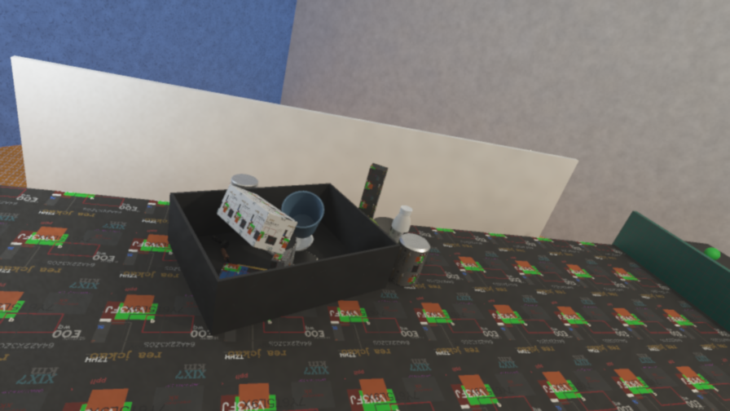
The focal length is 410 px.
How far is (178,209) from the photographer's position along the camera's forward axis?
0.811m

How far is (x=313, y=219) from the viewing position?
3.123 feet

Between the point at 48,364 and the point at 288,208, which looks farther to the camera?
the point at 288,208

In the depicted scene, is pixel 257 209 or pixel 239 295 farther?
pixel 257 209

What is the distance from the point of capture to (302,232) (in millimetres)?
882

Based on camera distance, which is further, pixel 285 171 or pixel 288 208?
pixel 285 171

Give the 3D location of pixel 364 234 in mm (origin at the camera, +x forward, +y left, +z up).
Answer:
(990, 1, -70)

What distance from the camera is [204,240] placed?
0.934 m

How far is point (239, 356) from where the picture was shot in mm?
685

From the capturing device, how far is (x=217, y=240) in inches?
36.47

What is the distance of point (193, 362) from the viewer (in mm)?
653

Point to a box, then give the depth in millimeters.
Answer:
(257, 220), 760 millimeters

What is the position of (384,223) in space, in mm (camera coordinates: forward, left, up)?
(1186, -58, -51)

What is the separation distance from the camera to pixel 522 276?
1165 mm

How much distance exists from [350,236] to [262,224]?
332mm

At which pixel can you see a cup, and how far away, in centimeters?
[304, 212], 95.1 centimeters

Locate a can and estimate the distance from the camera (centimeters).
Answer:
(409,260), 93.7 centimeters

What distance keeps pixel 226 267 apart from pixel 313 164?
2.364 ft

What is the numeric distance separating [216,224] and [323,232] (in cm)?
27.6

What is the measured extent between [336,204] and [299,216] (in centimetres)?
14.8
